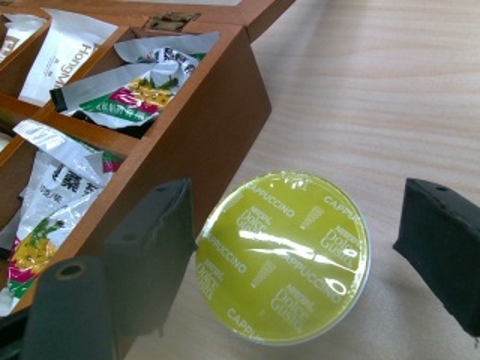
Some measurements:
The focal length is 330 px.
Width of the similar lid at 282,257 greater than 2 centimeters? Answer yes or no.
Yes
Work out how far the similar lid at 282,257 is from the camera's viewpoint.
Looks like 3 inches.
